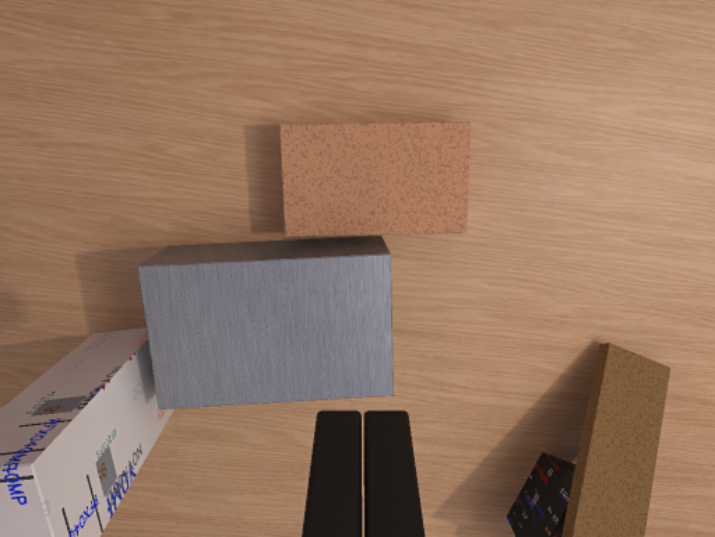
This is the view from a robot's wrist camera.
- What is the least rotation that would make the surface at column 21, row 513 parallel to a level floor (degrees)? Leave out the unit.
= 0
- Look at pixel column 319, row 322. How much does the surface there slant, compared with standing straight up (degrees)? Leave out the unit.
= 90
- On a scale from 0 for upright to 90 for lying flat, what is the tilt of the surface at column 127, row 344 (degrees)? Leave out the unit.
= 0
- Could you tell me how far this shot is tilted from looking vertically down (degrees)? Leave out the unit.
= 14
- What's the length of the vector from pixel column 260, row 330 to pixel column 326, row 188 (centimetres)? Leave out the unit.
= 10
